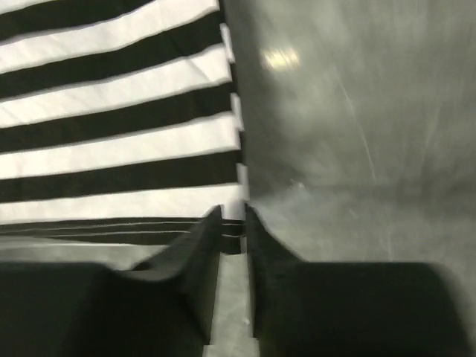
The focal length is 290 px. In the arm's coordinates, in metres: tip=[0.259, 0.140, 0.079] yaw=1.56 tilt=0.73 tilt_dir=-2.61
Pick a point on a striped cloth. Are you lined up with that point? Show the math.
Striped cloth: pixel (121, 126)
Going straight down, the gripper lands at: (276, 180)
Offset right in the image ≈ -0.113 m
Offset up in the image ≈ 0.037 m
Image right, in the arm's axes = (cos(yaw), sin(yaw)) = (cos(1.56), sin(1.56)) = (0.011, 1.000)
Image up, in the arm's axes = (-sin(yaw), cos(yaw)) = (-1.000, 0.011)
Move = offset right × image right + offset up × image up = -0.113 × (0.011, 1.000) + 0.037 × (-1.000, 0.011) = (-0.038, -0.113) m
Target = tip + move = (0.259, 0.140) + (-0.038, -0.113) = (0.221, 0.027) m
Distance to move = √((-0.038)² + (-0.113)²) = 0.119 m
Lined up (within 0.02 m)? 0.119 ≥ 0.02, so no
